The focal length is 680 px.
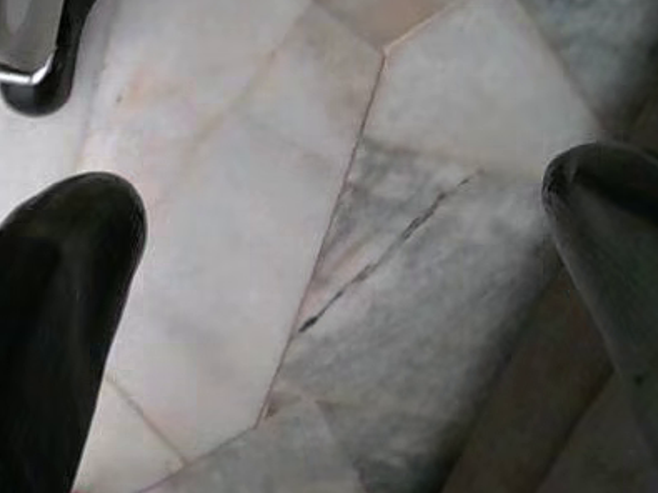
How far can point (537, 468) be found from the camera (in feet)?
1.940

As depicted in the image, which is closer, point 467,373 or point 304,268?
point 304,268

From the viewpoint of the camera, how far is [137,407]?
701mm

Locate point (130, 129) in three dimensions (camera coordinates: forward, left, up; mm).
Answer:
(582, 177, 105)

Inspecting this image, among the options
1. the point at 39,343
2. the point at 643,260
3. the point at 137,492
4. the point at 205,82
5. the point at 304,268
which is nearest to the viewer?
the point at 39,343

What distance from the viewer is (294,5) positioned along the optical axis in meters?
0.567

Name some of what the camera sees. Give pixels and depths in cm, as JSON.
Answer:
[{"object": "marble floor", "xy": [267, 144], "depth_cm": 61.3}]

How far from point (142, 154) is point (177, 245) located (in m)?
0.096

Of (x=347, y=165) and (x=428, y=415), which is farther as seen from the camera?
(x=428, y=415)

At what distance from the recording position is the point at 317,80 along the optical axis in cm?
59.9

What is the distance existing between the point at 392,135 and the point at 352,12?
120mm

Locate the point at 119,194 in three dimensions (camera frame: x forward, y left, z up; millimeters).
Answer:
(94, 30, 8)

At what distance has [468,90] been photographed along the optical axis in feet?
2.065

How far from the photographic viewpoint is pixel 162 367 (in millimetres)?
686

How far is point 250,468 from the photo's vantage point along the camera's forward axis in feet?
2.502

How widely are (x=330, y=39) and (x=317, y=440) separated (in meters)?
0.434

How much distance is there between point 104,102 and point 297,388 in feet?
1.177

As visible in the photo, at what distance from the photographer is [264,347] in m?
0.698
